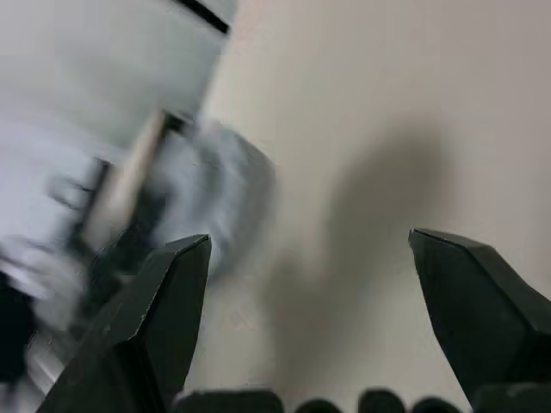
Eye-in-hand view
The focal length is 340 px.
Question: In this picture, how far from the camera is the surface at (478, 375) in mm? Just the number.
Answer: 70

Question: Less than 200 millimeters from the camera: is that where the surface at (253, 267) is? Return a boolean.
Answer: False

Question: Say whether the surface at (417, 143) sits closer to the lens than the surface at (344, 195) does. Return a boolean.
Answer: True

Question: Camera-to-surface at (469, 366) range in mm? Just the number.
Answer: 72

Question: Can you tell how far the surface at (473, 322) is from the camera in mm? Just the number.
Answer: 72

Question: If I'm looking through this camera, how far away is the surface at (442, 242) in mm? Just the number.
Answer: 85

